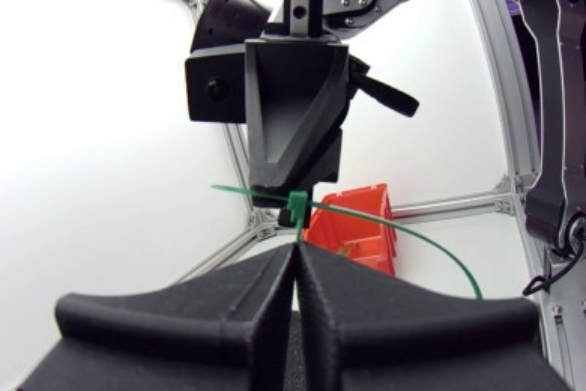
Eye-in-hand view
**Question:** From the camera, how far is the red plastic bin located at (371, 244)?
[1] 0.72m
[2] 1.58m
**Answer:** [1] 0.72m

